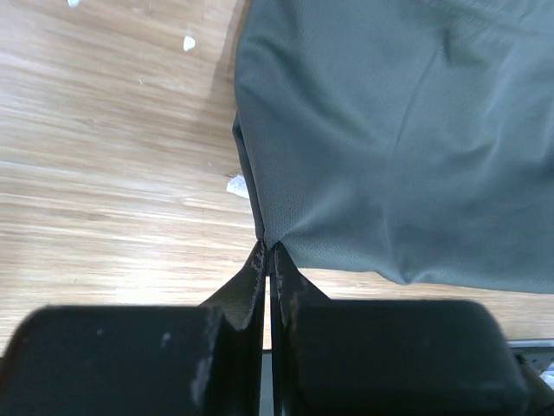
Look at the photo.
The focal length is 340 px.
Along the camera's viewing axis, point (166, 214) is 0.197 m out.
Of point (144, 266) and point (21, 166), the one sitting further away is point (144, 266).
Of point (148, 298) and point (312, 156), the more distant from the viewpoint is point (148, 298).
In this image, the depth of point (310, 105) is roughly 0.183 m.
